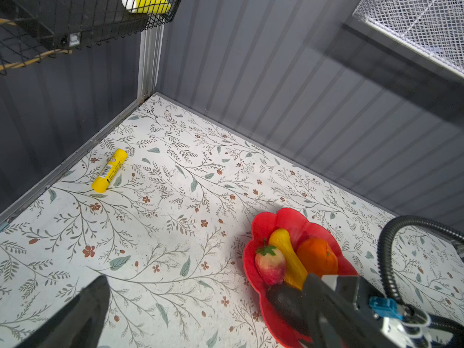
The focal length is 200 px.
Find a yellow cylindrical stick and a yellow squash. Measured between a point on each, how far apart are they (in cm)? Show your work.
Yellow cylindrical stick: at (101, 181), depth ≈ 36.4 cm
Yellow squash: at (279, 239), depth ≈ 37.5 cm
Gap across the image ≈ 35.1 cm
Depth gap = 37.5 − 36.4 = 1.1 cm
Straight-line distance = √(gap across the image² + depth gap²) = √(35.1² + 1.1²) = 35.1 cm
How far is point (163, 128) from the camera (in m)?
0.539
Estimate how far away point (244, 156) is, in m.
0.582
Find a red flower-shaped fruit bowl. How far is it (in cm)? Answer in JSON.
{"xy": [289, 220], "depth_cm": 43.5}
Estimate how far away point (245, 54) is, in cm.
52.8
